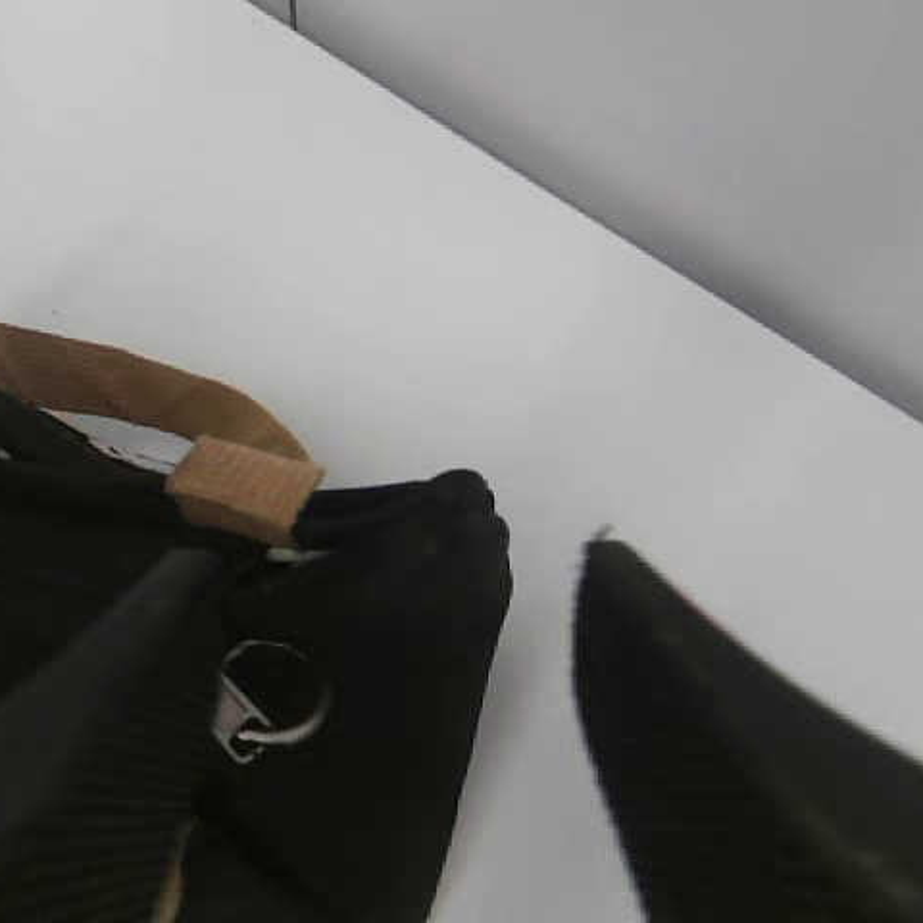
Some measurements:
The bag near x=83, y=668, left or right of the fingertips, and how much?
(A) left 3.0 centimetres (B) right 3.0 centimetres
A
